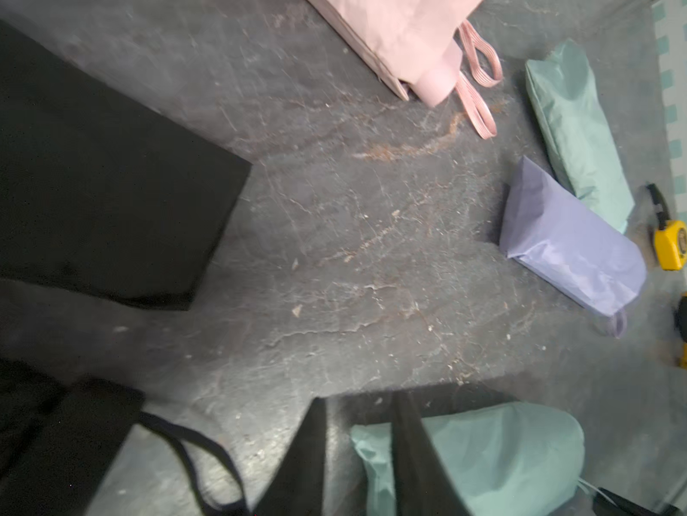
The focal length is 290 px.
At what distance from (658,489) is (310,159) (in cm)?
55.6

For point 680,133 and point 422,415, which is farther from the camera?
point 680,133

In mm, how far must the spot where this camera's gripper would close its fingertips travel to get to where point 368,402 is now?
89

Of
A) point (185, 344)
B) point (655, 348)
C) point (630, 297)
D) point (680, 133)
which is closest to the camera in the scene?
point (185, 344)

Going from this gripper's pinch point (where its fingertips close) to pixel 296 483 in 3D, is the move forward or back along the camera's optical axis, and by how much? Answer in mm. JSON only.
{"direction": "back", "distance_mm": 33}

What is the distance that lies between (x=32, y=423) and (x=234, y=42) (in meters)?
0.172

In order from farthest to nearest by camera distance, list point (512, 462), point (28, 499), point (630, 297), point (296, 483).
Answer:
point (630, 297) > point (512, 462) > point (28, 499) > point (296, 483)

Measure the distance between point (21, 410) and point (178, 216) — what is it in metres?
0.073

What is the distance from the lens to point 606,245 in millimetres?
241

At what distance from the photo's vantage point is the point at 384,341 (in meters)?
0.185

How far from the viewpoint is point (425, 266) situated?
20.4 centimetres

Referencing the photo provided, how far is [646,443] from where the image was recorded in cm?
34.2

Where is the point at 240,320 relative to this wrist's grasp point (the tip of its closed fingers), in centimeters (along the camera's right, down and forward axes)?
(-5.6, -1.9, 5.3)

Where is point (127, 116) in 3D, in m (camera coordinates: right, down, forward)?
(-0.081, -0.050, 0.112)

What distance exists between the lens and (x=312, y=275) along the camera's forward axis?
16.7 centimetres

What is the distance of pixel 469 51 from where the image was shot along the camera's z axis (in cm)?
22.8

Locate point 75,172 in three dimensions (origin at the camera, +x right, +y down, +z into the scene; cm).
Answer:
(-9.3, -2.8, 10.4)

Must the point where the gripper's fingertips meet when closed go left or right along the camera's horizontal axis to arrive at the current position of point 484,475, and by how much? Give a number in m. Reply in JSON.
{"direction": "right", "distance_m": 0.074}

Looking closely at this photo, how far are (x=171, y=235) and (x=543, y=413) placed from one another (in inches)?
10.05

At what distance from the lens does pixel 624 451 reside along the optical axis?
316mm

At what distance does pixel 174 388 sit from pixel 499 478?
0.178m

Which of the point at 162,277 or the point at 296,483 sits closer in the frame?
the point at 296,483

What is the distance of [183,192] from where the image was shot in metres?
0.115

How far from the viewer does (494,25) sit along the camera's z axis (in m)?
0.259

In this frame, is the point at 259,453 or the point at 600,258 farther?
the point at 600,258

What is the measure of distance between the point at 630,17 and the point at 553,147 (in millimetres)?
394

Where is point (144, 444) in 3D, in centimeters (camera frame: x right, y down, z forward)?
(-8.5, 7.4, 12.9)
